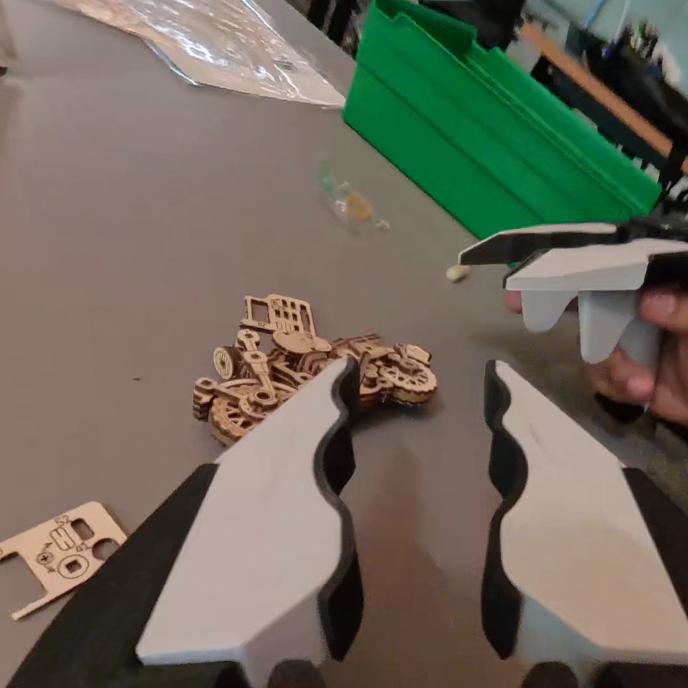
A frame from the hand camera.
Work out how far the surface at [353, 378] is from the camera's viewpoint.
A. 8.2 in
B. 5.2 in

B

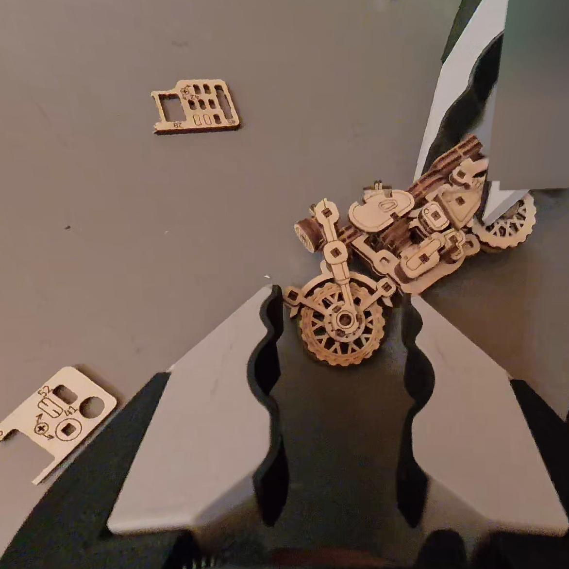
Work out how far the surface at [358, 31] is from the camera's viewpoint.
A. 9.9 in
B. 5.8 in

A

